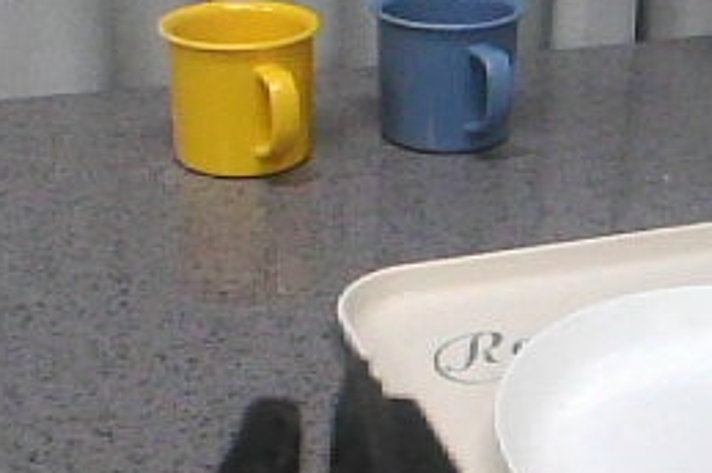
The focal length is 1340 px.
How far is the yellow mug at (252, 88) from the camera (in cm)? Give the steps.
True span ≈ 6.7 cm
Edges: (171, 88), (312, 88)
Apparent span = 312 - 171 = 141 px
Depth = focal length × true span / apparent span = 1340 × 6.7 / 141 = 63.7 cm
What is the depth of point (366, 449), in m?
0.109
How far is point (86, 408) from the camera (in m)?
0.454
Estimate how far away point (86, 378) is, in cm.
47.3
